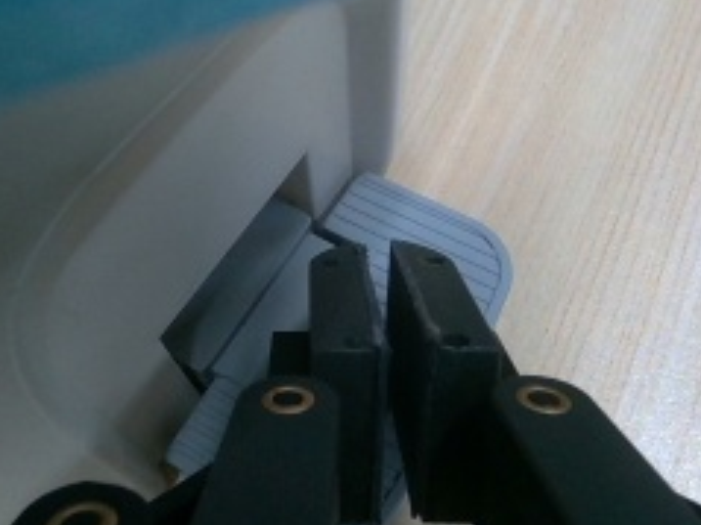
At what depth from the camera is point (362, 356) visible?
0.076 m

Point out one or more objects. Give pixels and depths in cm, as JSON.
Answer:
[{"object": "ribbed pedal", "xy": [441, 218], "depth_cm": 12.9}]

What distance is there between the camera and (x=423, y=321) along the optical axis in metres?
0.077

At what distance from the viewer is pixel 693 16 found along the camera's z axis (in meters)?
0.167

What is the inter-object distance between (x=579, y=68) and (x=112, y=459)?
0.139 meters

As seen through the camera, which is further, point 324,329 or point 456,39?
point 456,39

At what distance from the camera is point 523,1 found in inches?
6.86

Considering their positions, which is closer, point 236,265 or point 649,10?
point 236,265

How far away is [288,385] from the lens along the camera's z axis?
7.2 cm

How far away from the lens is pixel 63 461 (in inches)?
2.84

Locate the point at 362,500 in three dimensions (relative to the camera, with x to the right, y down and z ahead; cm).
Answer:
(0.1, 3.0, 8.0)

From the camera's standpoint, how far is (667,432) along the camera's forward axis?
0.115 m

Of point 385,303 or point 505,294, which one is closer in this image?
point 385,303

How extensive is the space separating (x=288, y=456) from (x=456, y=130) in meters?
0.109

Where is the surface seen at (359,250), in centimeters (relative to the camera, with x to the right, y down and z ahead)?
(0.1, -0.2, 10.1)

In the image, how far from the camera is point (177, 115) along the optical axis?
73mm

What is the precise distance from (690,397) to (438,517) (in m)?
0.065

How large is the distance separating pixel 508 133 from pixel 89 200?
0.358 feet
